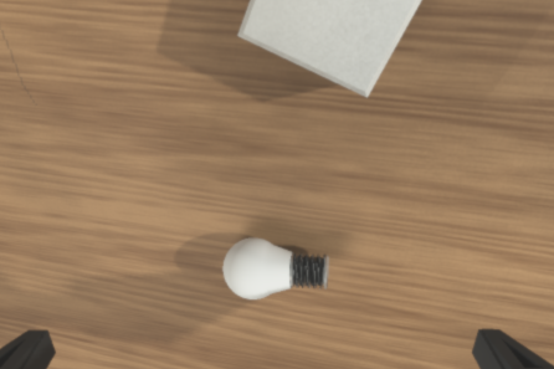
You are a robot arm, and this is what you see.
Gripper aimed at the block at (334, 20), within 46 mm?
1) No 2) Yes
1

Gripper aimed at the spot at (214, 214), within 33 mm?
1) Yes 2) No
1

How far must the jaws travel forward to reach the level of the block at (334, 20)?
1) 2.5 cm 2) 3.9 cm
1

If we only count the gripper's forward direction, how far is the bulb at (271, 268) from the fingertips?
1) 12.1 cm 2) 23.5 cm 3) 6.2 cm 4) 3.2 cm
4

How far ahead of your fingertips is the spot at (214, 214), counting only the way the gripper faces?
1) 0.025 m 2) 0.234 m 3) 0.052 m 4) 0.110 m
3

